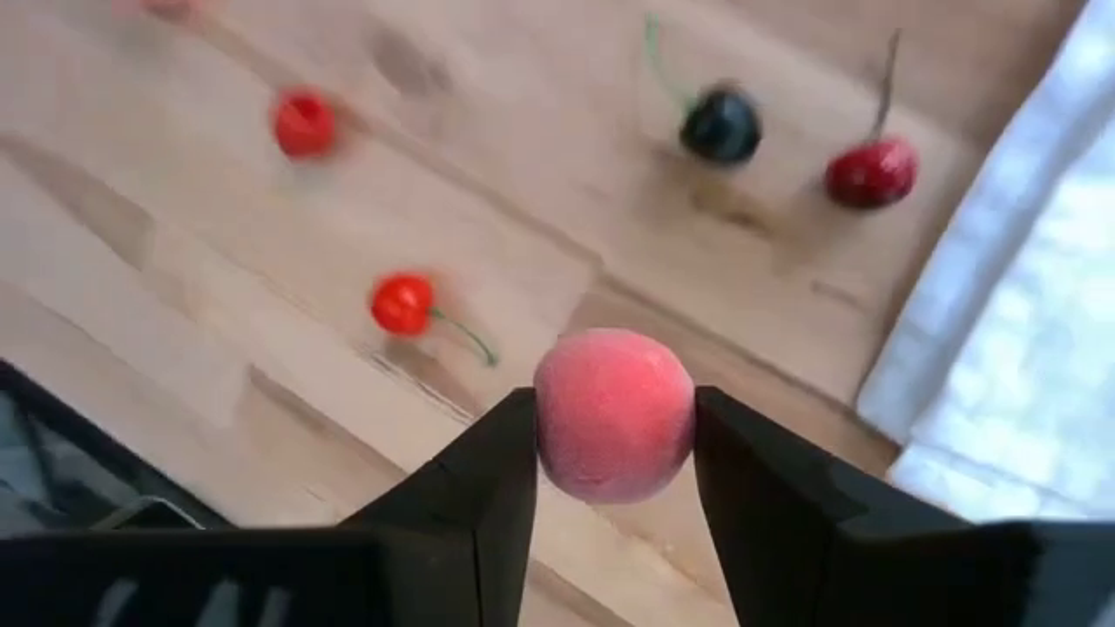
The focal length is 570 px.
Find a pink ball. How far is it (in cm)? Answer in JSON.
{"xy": [614, 382], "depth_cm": 9.8}
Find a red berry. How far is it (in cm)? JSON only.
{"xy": [873, 173], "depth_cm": 16.3}
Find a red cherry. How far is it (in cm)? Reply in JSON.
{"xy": [304, 110], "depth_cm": 21.1}
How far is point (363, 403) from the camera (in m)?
0.255
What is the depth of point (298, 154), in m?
0.216
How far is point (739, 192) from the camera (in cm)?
19.0
